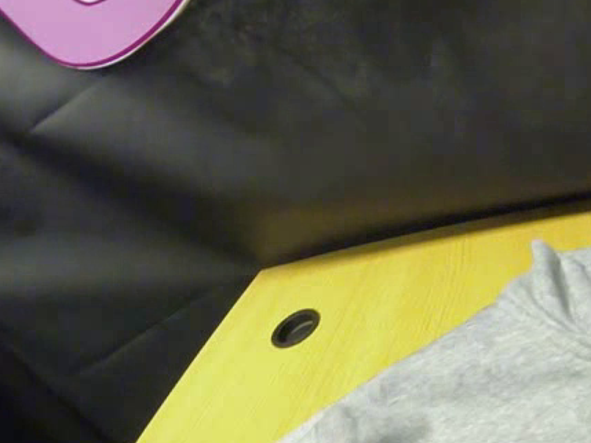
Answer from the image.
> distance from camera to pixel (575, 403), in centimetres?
17.5 centimetres
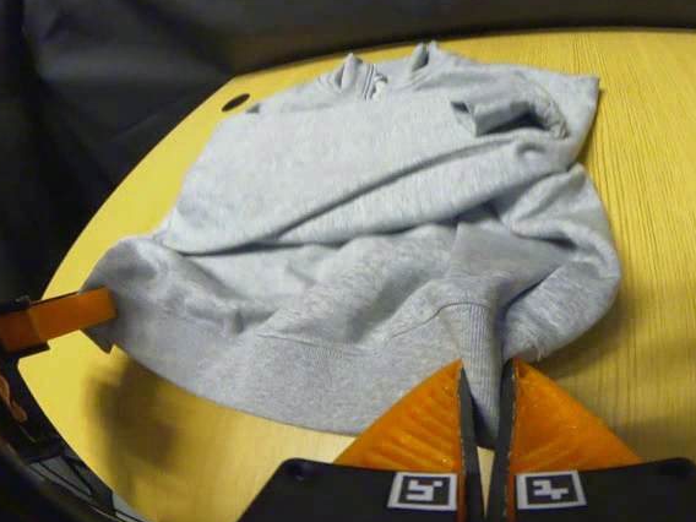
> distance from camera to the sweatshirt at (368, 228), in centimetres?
25.9 centimetres
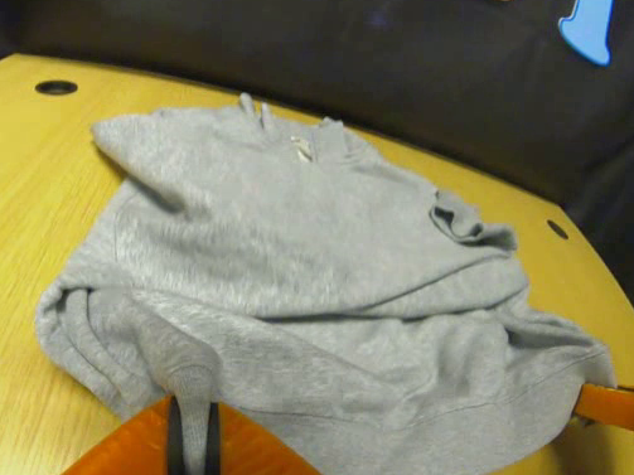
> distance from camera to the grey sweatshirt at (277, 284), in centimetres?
23.7 centimetres
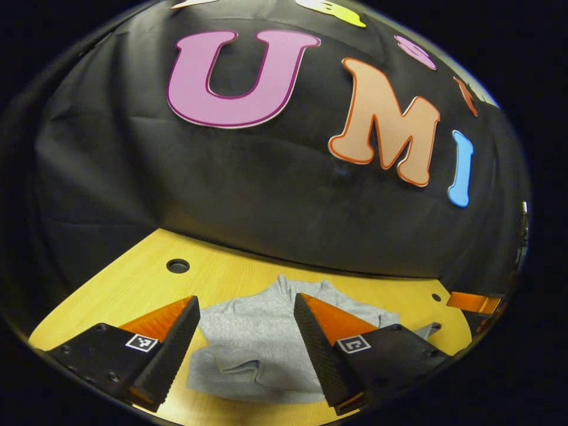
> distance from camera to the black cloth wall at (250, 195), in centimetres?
39.5 centimetres
